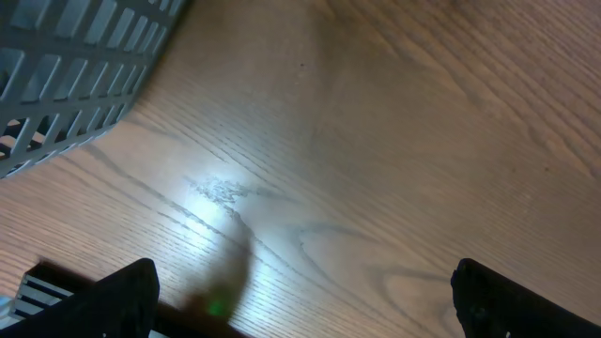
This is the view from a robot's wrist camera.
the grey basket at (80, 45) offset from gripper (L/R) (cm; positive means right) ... -11.5
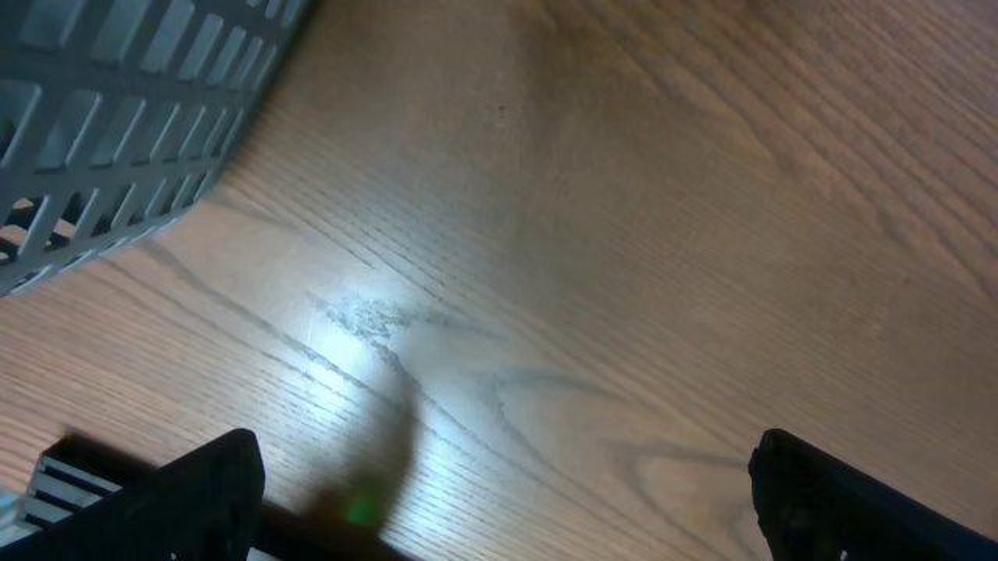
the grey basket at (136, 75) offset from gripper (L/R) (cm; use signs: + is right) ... -11.6
